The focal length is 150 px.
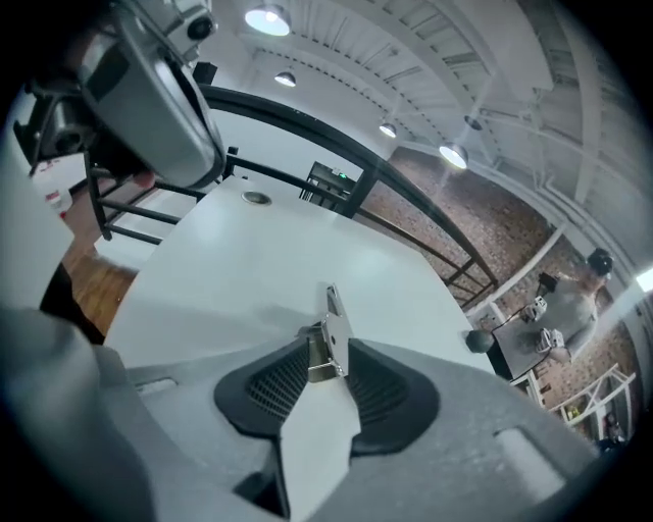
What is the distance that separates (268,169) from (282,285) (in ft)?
1.626

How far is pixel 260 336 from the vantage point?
0.133 m

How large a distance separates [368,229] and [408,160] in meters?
5.505

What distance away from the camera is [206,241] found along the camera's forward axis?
17.1 centimetres

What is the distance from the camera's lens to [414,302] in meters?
0.317

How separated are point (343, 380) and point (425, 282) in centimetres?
42.3

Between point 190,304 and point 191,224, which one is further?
point 191,224

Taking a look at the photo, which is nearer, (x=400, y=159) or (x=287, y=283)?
(x=287, y=283)

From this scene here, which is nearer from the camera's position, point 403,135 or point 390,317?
point 390,317

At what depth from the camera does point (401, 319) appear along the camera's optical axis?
25.3cm

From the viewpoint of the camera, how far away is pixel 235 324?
0.128 m

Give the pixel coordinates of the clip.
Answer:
[332, 327]

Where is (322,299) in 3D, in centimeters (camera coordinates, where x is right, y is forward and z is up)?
(-0.5, 20.2, -4.8)

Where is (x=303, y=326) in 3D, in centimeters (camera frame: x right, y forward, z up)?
(-2.5, 15.8, -6.9)

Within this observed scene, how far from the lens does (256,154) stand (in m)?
4.246

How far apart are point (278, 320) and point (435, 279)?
0.569 m

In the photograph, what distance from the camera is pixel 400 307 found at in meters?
0.277

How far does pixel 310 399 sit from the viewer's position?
0.113 metres
